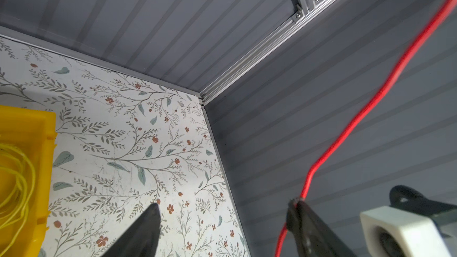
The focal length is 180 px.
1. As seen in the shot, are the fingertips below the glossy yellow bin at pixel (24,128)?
Yes.
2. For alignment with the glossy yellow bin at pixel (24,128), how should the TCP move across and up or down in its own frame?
Shift 24.8 centimeters left and 2.8 centimeters down.
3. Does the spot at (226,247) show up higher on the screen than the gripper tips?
No.
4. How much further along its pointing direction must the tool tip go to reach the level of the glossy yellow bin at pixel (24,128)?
Close to 12.8 centimeters.
